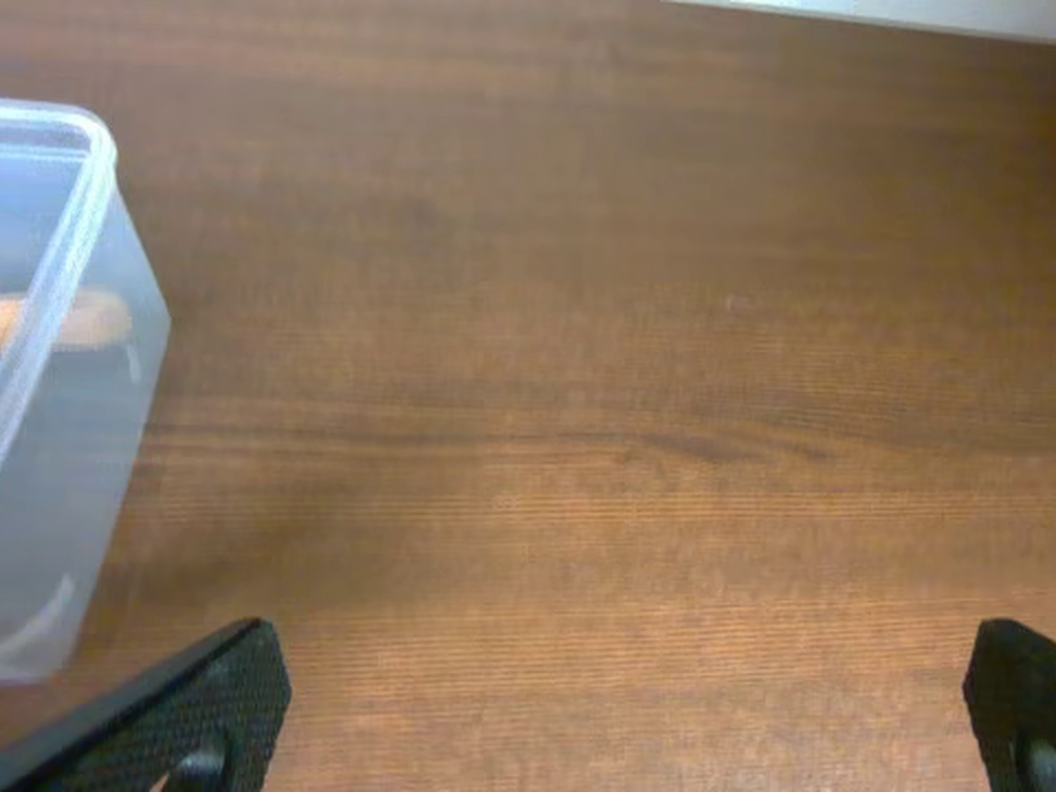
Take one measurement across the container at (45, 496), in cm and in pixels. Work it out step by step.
True size ~ 19.6 cm
Edges: (45, 104), (45, 674)
Apparent size = 674 - 104 = 570 px
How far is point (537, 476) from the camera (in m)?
0.314
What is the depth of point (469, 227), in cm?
39.3
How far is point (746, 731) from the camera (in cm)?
26.8
